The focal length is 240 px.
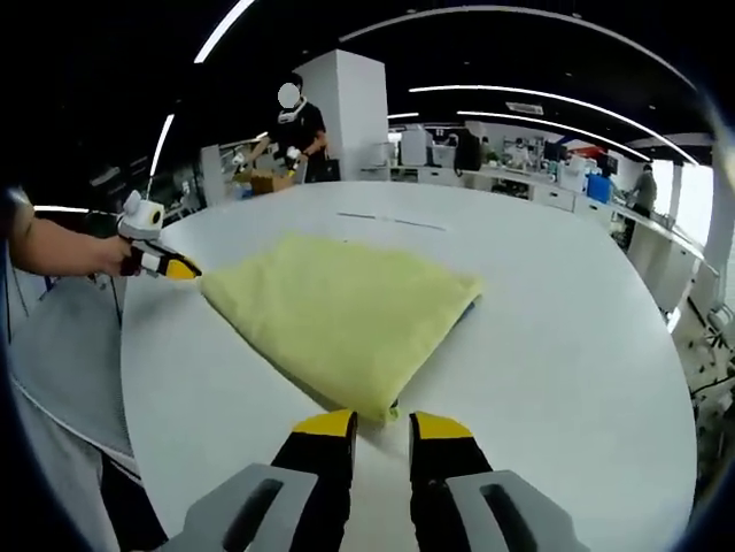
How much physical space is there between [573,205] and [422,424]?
2.312 meters

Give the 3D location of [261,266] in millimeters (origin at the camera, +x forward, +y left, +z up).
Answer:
(329, 171, 46)

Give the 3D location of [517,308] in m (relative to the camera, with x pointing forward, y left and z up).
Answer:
(0.229, -0.150, -0.012)

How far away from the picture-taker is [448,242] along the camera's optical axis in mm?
393

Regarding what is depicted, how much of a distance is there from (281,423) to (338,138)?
309.5cm

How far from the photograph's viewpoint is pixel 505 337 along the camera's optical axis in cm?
19.6

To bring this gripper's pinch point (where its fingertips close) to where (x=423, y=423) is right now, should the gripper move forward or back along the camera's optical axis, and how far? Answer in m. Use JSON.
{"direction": "back", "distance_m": 0.036}

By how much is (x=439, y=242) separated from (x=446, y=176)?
2074 mm

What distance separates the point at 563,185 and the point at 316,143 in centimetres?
210.3

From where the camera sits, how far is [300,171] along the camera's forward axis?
148.4 cm

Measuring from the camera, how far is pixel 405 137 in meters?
2.118

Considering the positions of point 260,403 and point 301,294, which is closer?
point 260,403

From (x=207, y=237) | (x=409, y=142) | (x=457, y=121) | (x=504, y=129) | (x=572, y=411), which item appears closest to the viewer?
(x=572, y=411)

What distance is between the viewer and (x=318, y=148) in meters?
1.496

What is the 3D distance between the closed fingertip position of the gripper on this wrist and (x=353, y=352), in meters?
0.054

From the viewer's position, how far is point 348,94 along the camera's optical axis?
2197 mm

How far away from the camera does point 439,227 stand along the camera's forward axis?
46.1 centimetres

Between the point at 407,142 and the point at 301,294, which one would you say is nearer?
the point at 301,294

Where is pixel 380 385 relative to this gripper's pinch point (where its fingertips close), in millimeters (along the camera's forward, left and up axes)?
(11, 9, 3)

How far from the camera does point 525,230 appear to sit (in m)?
0.449

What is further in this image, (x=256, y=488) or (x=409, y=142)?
(x=409, y=142)

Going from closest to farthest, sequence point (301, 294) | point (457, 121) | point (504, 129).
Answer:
point (301, 294) < point (504, 129) < point (457, 121)

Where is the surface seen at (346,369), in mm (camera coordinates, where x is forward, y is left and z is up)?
(160, 21, -49)

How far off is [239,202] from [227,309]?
1.208m

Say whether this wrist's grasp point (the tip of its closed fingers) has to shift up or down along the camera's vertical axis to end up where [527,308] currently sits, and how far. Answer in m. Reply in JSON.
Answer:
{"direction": "up", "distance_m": 0.043}

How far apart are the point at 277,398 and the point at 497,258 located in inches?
13.28

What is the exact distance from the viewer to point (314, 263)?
0.316 m
